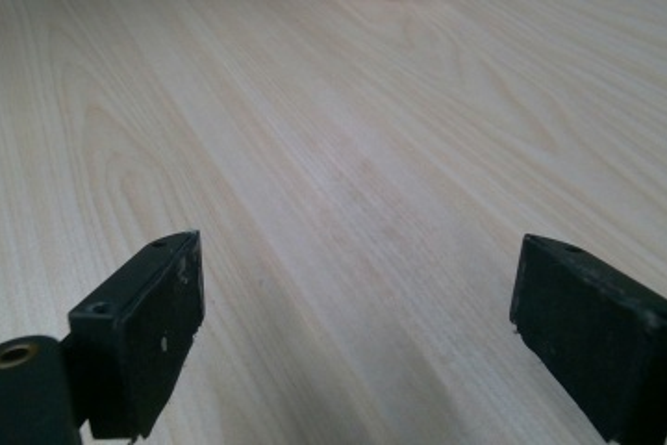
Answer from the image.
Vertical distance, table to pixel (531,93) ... 0.0 cm
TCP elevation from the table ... 3.7 cm
